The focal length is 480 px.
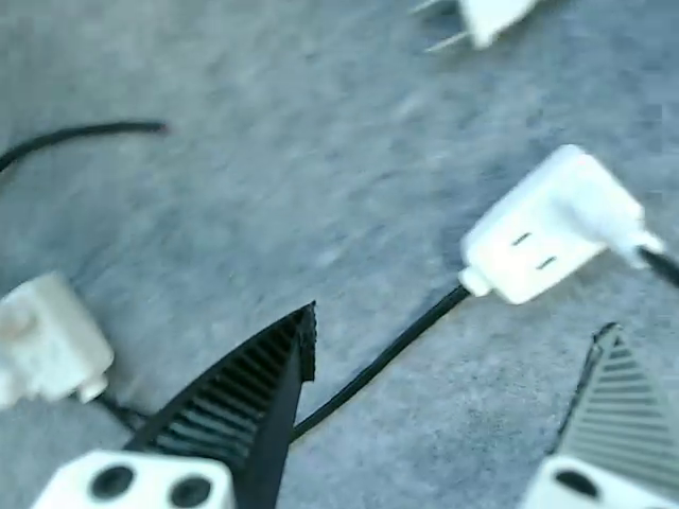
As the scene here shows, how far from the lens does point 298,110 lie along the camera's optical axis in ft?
0.56

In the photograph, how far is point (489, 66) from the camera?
0.535 feet

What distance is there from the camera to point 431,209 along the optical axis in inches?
6.97

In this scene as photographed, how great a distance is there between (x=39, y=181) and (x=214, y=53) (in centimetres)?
9.3

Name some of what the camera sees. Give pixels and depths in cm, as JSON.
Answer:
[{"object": "white outlet socket", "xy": [536, 242], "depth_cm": 16.6}]

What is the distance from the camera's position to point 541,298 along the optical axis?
183mm

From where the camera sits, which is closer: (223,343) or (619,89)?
(619,89)

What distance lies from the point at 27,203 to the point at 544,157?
0.677 feet

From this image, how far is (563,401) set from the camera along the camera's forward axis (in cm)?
19.6

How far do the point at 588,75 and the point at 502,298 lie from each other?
3.25 inches

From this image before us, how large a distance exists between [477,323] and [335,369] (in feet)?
0.21

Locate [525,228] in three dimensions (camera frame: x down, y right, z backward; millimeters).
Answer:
(-10, 65, -165)

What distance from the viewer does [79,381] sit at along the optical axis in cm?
22.2

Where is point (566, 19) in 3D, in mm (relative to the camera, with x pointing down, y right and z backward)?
(-77, 74, -156)

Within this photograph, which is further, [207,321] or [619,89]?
[207,321]

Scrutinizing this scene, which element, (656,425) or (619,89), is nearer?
(656,425)

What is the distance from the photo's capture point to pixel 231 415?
0.302ft

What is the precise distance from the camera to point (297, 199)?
183 mm
